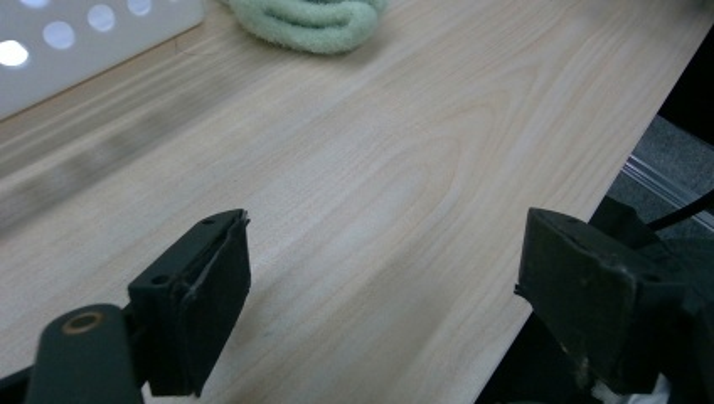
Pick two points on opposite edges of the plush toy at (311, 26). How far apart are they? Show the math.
Physical span ~ 5.7 cm
Edge pixels: (245, 26), (374, 26)
Span in pixels = 374 - 245 = 129 px
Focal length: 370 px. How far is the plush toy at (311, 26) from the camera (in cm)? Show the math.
Distance = focal length * physical span / span in pixels = 370 * 5.7 / 129 = 16.3 cm
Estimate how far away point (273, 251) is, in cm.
11.7
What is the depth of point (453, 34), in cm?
19.0
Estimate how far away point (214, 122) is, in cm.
13.9
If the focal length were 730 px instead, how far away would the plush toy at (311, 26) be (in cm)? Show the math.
Distance = focal length * physical span / span in pixels = 730 * 5.7 / 129 = 32.3 cm
